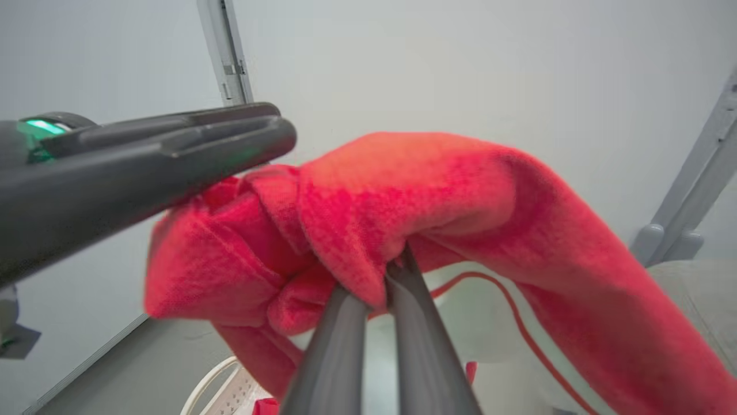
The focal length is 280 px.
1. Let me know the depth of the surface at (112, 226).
The distance from the camera to the surface at (112, 226) is 2.9 inches.
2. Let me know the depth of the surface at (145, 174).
The distance from the camera to the surface at (145, 174) is 2.9 inches.
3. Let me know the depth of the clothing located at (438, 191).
The distance from the camera to the clothing located at (438, 191) is 3.2 inches.
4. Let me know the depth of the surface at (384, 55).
The distance from the camera to the surface at (384, 55) is 22.5 inches.
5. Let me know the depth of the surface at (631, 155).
The distance from the camera to the surface at (631, 155) is 19.3 inches.
